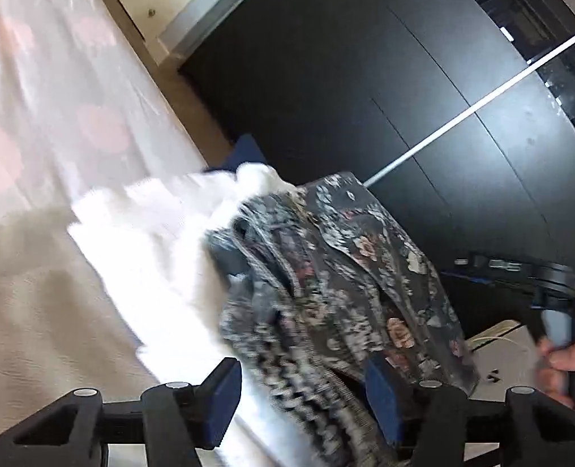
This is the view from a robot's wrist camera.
From this vantage point, how far off is pixel (385, 109), in centimetres? Return JSON.

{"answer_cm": 121.8}

Who is nearer to the camera, pixel (25, 146) or pixel (22, 377)? Return JSON.

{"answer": "pixel (22, 377)"}

Distance of pixel (566, 446) from the lens, in centimetres? Return JSON.

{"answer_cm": 5.8}

Any idea how far pixel (566, 446) is from pixel (22, 377), in centimetres? Return JSON.

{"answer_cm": 19.7}

Taking depth into account, what's the distance between pixel (385, 109) and pixel (221, 14), in centimetres? Return JSON.

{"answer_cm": 67.9}

